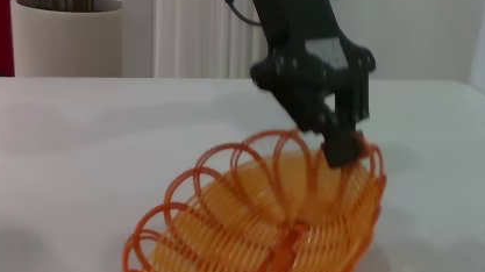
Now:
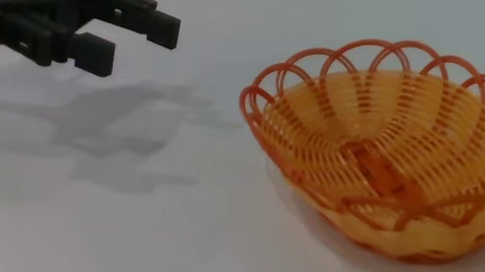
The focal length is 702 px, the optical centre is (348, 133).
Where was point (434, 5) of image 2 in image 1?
out of view
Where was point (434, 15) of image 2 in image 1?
out of view
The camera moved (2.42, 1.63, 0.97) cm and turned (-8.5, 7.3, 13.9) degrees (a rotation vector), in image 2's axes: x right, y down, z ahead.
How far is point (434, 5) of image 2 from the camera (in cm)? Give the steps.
Match in image 1: out of view, so can't triangulate
Depth ≈ 61.5 cm
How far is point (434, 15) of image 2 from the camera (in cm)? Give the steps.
Match in image 1: out of view, so can't triangulate
Depth ≈ 58.8 cm
